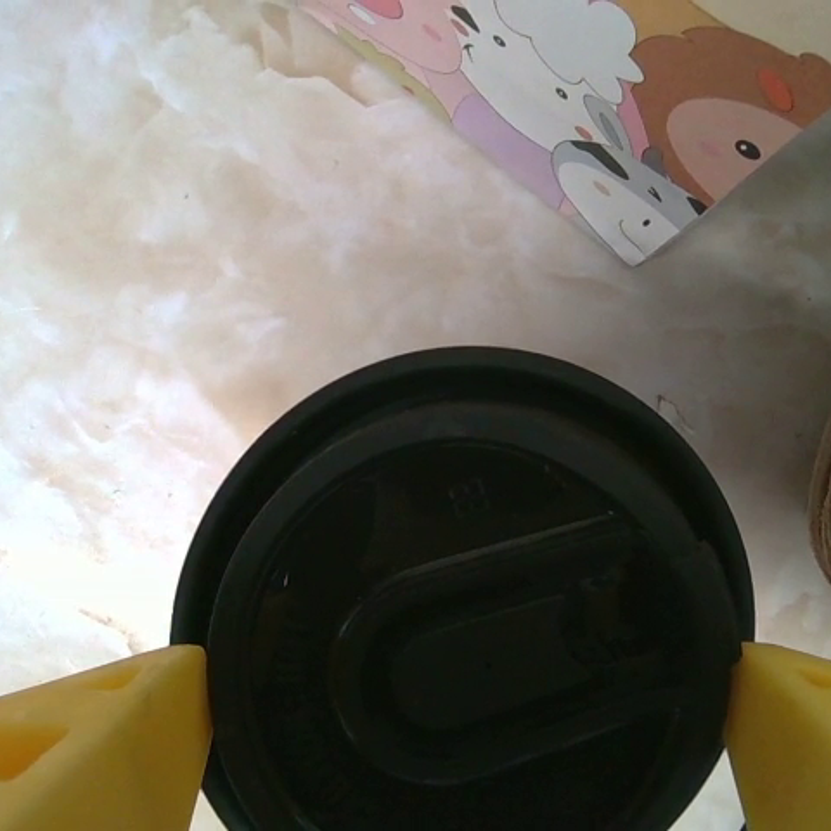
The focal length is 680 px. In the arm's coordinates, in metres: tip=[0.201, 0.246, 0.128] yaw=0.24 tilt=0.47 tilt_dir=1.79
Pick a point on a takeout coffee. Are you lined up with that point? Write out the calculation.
Takeout coffee: at (464, 591)
Where the gripper would land: (468, 680)
Gap right in the image ~ -0.001 m
Gap up in the image ~ 0.014 m
Image right, in the arm's axes = (cos(yaw), sin(yaw)) = (cos(0.24), sin(0.24)) = (0.971, 0.238)
Image up, in the arm's axes = (-sin(yaw), cos(yaw)) = (-0.238, 0.971)
Move = gap right * image right + gap up * image up = -0.001 * (0.971, 0.238) + 0.014 * (-0.238, 0.971) = (-0.004, 0.013) m
Goal = tip + move = (0.201, 0.246) + (-0.004, 0.013) = (0.197, 0.259) m
Distance to move = sqrt((-0.004)**2 + 0.013**2) = 0.014 m
Lined up (within 0.02 m)? 0.014 < 0.02, so yes
